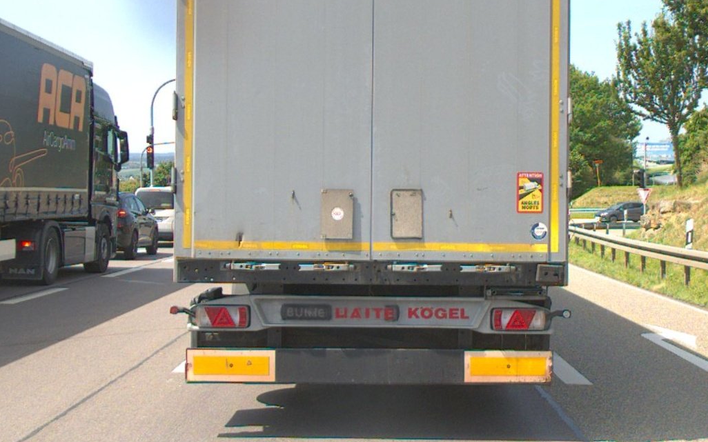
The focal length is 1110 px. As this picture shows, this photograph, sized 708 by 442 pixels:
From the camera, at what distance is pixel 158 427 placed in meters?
7.60

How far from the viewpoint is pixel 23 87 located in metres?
17.7

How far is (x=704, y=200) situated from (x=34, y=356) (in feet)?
80.2

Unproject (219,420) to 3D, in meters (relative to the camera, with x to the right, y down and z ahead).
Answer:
(-0.93, 1.31, 7.77)

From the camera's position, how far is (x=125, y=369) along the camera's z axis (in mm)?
10270

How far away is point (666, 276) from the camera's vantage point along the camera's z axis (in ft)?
75.8

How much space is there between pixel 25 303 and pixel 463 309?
10818 mm

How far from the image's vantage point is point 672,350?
12.0 metres

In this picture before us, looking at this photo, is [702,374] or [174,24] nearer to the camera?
[174,24]

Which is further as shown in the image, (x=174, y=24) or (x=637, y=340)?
(x=637, y=340)

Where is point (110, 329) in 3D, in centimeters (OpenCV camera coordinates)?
(-287, 122, 1321)

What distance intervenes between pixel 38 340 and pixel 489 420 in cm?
639

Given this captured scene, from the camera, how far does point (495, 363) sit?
7164 millimetres

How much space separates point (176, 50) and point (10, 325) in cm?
756

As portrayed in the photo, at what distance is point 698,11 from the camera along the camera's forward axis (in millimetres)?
21768

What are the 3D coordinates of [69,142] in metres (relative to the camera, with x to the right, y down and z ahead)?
(-5.12, -1.35, 20.21)

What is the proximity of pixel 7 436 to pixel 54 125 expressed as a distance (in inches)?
500

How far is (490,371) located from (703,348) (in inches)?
227

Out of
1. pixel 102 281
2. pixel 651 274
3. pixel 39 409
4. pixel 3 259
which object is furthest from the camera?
pixel 651 274

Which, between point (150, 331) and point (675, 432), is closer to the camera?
point (675, 432)

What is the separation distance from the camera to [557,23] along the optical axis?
22.1 feet

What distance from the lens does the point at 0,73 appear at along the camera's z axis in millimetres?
16286

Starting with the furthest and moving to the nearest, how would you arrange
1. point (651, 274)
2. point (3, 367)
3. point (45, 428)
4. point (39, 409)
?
point (651, 274) > point (3, 367) > point (39, 409) > point (45, 428)
